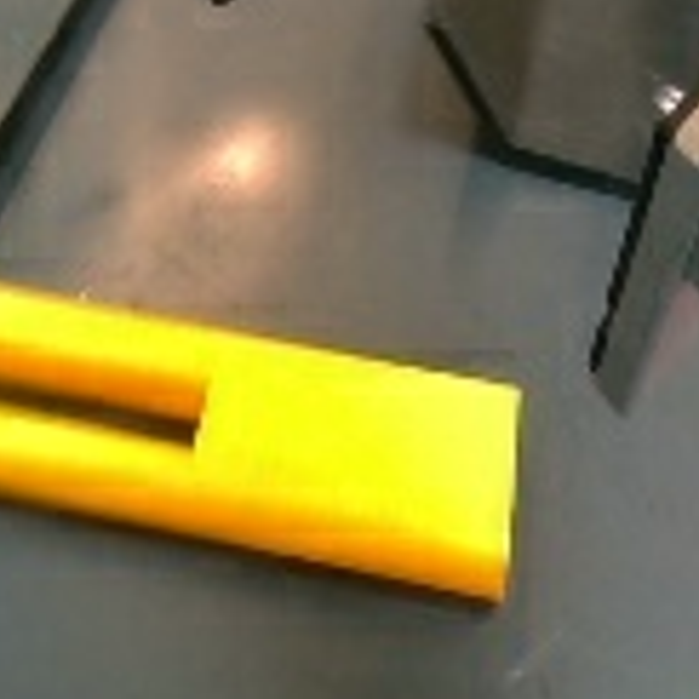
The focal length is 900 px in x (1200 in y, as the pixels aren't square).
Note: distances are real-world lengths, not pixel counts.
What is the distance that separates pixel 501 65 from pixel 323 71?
59 mm

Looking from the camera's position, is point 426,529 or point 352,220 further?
point 352,220

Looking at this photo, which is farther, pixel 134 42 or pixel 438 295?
pixel 134 42

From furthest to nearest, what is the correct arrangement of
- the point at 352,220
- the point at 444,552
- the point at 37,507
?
the point at 352,220 → the point at 37,507 → the point at 444,552

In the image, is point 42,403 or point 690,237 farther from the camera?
point 42,403

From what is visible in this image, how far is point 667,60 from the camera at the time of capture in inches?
11.19

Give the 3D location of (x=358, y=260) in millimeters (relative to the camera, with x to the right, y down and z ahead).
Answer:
(3, -19, 257)

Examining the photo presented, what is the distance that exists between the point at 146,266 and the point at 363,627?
0.10m

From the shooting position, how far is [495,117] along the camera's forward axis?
26.3 centimetres

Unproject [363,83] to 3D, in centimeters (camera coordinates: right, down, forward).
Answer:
(0.5, -6.5, 29.0)

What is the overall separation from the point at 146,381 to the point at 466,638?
9.1cm

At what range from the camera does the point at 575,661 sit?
8.04 inches

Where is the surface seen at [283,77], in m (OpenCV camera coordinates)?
(-0.021, -0.067, 0.292)

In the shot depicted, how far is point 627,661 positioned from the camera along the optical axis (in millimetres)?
204

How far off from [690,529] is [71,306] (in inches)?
6.32

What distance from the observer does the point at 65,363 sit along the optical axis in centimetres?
22.6

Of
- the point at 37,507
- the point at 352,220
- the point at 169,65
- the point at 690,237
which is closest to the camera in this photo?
the point at 690,237

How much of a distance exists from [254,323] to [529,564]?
0.288 feet

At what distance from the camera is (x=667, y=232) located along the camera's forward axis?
0.10 metres

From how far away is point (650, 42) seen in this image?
0.29m

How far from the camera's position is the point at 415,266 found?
25.6 cm

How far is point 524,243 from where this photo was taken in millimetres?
260

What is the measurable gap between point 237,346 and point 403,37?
0.387ft
